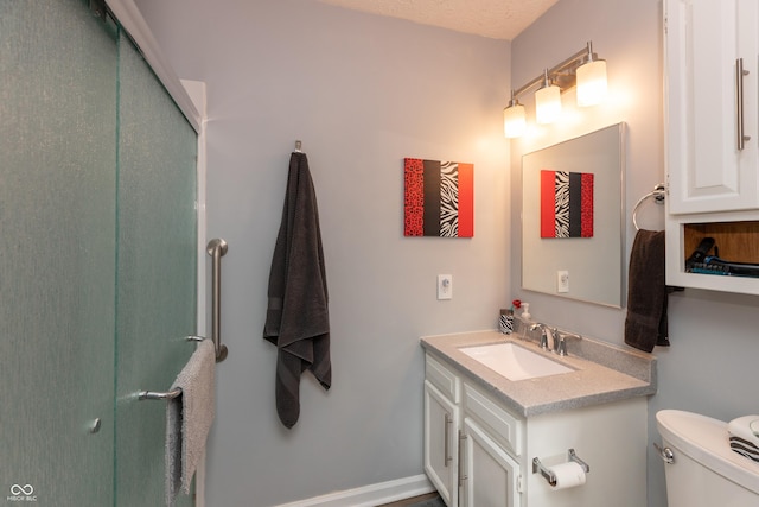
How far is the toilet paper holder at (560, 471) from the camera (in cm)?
103.9
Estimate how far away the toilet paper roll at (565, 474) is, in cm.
98.8
